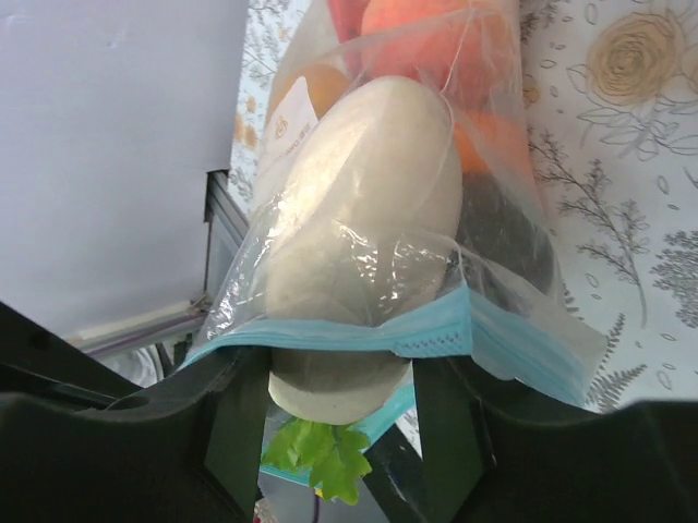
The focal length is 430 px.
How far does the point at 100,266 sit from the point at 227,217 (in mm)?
198

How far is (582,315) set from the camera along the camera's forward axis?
242mm

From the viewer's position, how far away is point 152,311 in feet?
2.445

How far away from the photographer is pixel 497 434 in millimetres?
59

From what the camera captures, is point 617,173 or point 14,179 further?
point 14,179

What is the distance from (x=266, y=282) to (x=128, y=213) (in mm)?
541

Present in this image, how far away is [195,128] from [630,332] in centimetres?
52.5

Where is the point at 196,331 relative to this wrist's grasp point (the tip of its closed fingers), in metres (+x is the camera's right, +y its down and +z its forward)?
(-0.274, 0.099, 0.624)

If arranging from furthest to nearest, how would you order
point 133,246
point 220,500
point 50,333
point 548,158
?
point 133,246 → point 548,158 → point 50,333 → point 220,500

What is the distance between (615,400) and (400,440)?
0.219m

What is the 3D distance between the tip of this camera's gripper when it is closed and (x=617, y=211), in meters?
0.160

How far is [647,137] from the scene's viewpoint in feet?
0.652

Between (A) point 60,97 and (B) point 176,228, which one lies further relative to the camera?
(B) point 176,228

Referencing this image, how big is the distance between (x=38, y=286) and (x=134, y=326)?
0.563 feet

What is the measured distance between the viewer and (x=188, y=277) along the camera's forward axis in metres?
0.740

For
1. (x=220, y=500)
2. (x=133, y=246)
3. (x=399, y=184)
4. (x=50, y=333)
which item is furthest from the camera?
(x=133, y=246)

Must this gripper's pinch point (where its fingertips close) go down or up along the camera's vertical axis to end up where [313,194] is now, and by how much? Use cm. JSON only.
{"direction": "up", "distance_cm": 4.1}

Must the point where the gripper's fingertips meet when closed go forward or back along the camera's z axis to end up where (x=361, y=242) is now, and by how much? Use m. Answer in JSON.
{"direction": "back", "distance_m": 0.025}

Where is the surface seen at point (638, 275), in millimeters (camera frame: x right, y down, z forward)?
(147, 4, 215)

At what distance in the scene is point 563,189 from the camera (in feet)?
0.771

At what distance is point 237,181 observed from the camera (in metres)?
0.568

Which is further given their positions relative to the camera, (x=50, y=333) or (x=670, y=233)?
(x=670, y=233)

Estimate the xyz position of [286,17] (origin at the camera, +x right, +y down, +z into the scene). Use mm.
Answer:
(-60, -235, 402)

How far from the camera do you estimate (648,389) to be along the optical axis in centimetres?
22.3

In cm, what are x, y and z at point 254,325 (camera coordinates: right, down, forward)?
(-2.6, 1.6, 11.6)

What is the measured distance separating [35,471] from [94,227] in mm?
623

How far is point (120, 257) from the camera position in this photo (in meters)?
0.630
